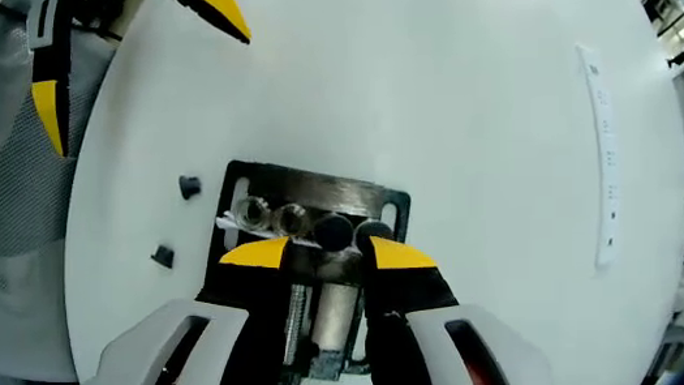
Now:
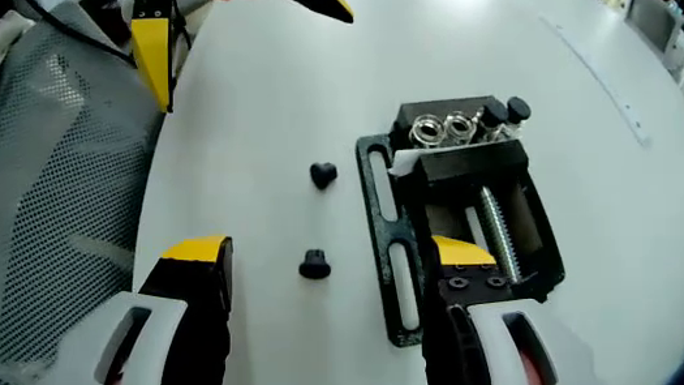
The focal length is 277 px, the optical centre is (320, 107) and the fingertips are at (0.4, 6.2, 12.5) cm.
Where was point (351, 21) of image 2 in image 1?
[248, 43]
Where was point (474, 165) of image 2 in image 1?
[288, 263]
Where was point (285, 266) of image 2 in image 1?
[145, 248]
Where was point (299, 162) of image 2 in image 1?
[175, 166]
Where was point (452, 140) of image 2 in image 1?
[276, 231]
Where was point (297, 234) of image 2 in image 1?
[158, 227]
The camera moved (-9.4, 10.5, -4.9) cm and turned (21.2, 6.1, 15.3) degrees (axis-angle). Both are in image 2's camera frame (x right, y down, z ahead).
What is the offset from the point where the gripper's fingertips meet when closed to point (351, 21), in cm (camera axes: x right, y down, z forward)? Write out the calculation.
Match in image 1: (248, 43)
Lens distortion: small
With the camera's turn undone = (248, 43) rotated by (-21.2, -6.1, -15.3) degrees = (215, 171)
Parallax in y = 171 - 21 = 150 px
Pixels from centre = 171 - 107 = 64 px
Depth = (focal length * move down - pixels from centre * move ahead) / parallax = (277 * 10.5 - 64 * (-4.9)) / 150 = (2908.5 - (-313.6)) / 150 = 3222.1 / 150 = 21.5 cm
Right of the camera: about 2.5 cm
Down from the camera: about -7.0 cm
From the fingertips = (right, down, depth) - fingertips = (2.5, -7.0, 21.5) - (0.4, 6.2, 12.5) = (2.1, -13.2, 9.0) cm
Between the fingers? no
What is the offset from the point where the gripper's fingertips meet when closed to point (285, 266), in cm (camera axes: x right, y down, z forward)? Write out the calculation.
Match in image 1: (145, 248)
Lens distortion: too large to triangulate
Depth by eye: about 15.3 cm
Right of the camera: about -2.2 cm
Down from the camera: about 10.0 cm
From the fingertips = (right, down, depth) - fingertips = (-2.2, 10.0, 15.3) - (0.4, 6.2, 12.5) = (-2.6, 3.8, 2.8) cm
Between the fingers? no
